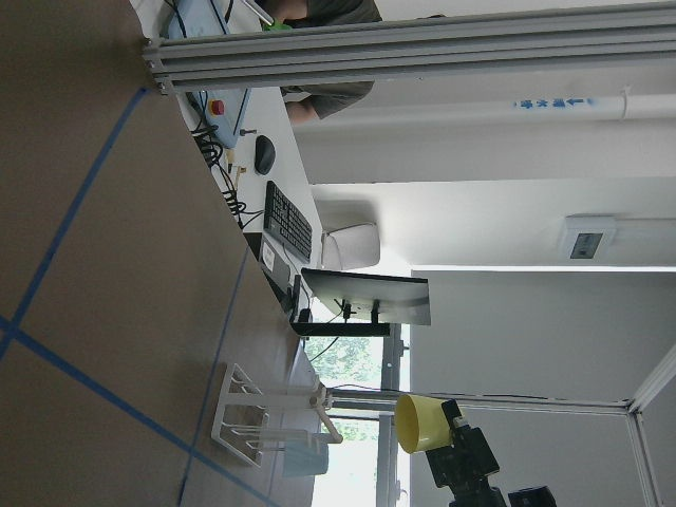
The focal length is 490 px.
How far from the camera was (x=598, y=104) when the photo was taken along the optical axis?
2394mm

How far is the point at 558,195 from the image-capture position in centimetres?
247.4

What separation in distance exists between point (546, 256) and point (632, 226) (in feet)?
1.579

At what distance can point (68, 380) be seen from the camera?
50.7 cm

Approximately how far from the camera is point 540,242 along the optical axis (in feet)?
9.181

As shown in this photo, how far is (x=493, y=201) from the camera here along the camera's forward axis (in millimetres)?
2559

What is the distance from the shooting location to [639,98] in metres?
2.364

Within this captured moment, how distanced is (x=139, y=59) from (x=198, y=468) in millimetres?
602

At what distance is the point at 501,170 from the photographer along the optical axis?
2.447 meters

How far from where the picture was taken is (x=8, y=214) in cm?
43.6

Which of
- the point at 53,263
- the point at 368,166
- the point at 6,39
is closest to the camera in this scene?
the point at 6,39

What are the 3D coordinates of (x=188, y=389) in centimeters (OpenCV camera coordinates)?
(-22.8, 20.3, 74.8)

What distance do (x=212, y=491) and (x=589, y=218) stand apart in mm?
2387

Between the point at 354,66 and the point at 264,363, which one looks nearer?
the point at 354,66

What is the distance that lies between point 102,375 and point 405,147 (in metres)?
2.263

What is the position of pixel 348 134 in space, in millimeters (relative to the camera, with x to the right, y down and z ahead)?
(53, -673, 2718)

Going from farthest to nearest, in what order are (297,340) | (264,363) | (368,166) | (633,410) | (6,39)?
(368,166) → (633,410) → (297,340) → (264,363) → (6,39)

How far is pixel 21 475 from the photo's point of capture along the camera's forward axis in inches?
17.62

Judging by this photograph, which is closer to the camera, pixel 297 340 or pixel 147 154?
pixel 147 154

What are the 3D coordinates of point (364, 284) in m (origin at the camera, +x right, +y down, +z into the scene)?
(0.066, 0.072, 1.234)

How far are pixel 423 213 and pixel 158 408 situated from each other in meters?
2.210

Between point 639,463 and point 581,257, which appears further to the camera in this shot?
point 581,257

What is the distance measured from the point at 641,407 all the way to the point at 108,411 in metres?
1.400
